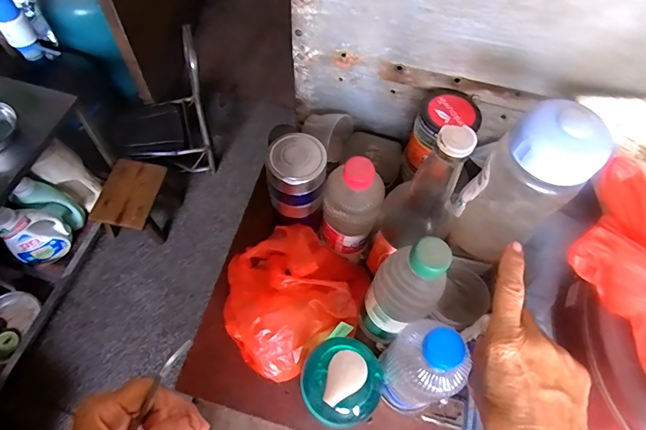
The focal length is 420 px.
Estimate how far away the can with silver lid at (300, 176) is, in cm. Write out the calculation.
Edge pixels: (296, 132), (296, 220)
True size ~ 10.0 cm
Size in pixels = 220 - 132 = 88 px
Depth = focal length * true size / size in pixels = 420 * 10.0 / 88 = 47.7 cm
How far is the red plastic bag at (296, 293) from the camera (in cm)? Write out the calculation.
Edge pixels: (245, 362), (359, 265)
True size ~ 17.9 cm
Size in pixels = sqrt((359 - 245)**2 + (362 - 265)**2) = 150 px
Depth = focal length * true size / size in pixels = 420 * 17.9 / 150 = 50.1 cm
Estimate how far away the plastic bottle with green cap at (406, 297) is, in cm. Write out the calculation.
Edge pixels: (432, 236), (379, 344)
True size ~ 11.8 cm
Size in pixels = sqrt((432 - 379)**2 + (344 - 236)**2) = 120 px
Depth = focal length * true size / size in pixels = 420 * 11.8 / 120 = 41.3 cm
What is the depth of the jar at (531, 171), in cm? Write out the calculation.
Edge pixels: (592, 111), (456, 247)
True size ~ 16.8 cm
Size in pixels = sqrt((592 - 456)**2 + (247 - 111)**2) = 192 px
Depth = focal length * true size / size in pixels = 420 * 16.8 / 192 = 36.8 cm
